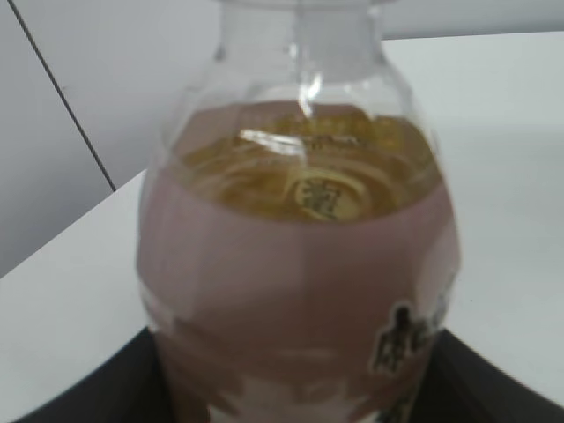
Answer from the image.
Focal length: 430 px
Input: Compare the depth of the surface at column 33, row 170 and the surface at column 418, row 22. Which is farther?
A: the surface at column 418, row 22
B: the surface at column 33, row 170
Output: A
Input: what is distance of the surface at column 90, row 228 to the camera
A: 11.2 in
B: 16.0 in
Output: B
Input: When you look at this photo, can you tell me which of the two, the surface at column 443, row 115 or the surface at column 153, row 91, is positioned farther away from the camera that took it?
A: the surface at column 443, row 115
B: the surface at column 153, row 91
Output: B
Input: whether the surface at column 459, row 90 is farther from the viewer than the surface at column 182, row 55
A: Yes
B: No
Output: B
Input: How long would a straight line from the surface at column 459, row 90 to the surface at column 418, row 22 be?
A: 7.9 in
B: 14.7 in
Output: A
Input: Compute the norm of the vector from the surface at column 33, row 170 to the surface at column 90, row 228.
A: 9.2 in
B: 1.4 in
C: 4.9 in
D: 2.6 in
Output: C
